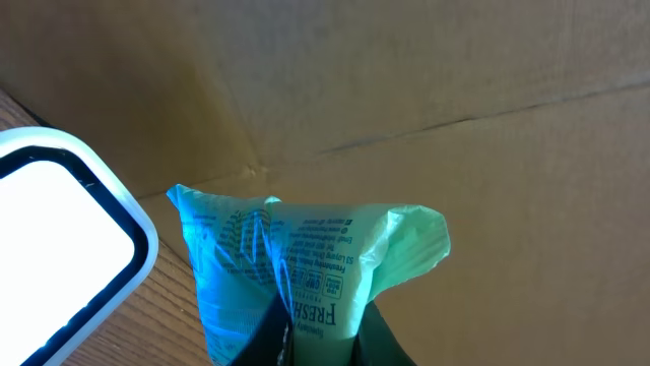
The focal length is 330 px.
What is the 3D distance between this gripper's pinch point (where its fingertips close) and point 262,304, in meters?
0.02

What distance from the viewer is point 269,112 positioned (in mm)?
196

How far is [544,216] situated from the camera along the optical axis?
0.696 ft

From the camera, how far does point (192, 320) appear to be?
295 millimetres

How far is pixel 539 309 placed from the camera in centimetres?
28.8

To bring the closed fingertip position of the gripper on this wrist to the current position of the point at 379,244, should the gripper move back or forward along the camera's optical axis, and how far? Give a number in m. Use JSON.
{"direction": "back", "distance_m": 0.021}

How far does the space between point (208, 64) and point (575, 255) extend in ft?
0.90

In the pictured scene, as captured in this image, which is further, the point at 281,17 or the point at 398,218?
the point at 281,17

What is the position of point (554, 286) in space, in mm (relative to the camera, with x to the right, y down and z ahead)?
(185, 83, 260)

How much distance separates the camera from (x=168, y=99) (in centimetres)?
20.0

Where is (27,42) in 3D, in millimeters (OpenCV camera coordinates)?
(-166, -78, 184)

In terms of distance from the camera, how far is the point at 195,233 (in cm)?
11.8

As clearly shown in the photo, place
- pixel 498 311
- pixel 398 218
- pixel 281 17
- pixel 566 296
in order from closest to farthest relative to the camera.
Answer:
pixel 398 218
pixel 281 17
pixel 566 296
pixel 498 311

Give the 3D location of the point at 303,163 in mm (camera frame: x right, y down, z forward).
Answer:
(-13, -12, 219)

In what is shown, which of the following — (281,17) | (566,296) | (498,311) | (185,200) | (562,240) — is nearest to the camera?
(185,200)

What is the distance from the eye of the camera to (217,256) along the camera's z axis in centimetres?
10.9

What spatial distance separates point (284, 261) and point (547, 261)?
0.790 feet

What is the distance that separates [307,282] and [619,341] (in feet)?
1.24

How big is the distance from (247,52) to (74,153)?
0.09 m

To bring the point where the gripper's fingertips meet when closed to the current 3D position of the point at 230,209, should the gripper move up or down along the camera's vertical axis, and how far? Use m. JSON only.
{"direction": "up", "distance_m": 0.025}

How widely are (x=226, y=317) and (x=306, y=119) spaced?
0.395 feet

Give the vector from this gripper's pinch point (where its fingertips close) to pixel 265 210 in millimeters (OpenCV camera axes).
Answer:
(-17, -26, 8)

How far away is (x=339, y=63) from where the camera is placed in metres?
0.17

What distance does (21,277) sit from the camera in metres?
0.13

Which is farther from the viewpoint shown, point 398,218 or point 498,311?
point 498,311

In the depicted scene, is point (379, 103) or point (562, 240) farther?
point (562, 240)

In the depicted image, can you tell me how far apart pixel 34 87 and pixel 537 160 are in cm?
30.7
